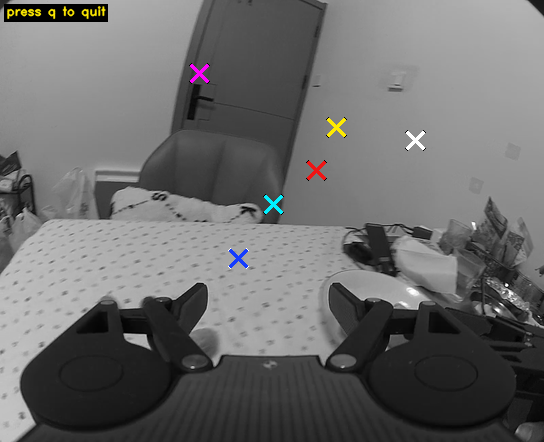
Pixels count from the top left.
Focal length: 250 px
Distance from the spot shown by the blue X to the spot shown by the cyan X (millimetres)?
roughly 362 millimeters
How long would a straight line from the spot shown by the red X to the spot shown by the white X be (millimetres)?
roughly 738 millimeters
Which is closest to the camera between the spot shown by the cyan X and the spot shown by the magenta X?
the spot shown by the cyan X
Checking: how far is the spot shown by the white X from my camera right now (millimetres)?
roughly 919 millimeters
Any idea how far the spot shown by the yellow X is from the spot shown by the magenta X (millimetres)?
roughly 919 millimeters
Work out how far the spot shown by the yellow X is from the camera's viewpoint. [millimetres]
roughly 1398 millimeters
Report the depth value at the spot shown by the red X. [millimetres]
roughly 1575 millimeters
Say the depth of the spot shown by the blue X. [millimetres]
roughly 414 millimeters
